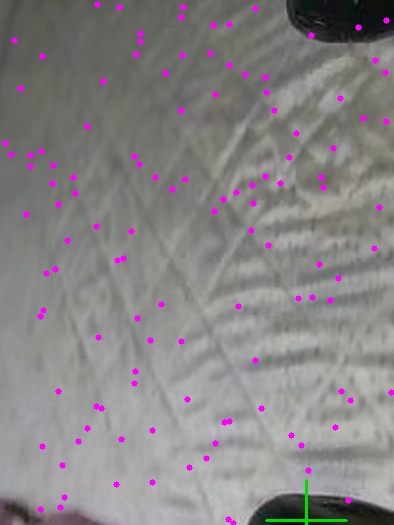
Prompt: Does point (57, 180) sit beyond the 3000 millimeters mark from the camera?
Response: no

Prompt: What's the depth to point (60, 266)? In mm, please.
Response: 1023 millimeters

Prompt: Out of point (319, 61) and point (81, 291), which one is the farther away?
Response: point (81, 291)

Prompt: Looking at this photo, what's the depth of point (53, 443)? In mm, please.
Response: 901 millimeters

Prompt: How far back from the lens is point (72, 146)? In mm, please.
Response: 1105 millimeters

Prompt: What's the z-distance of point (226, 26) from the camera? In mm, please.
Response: 829 millimeters

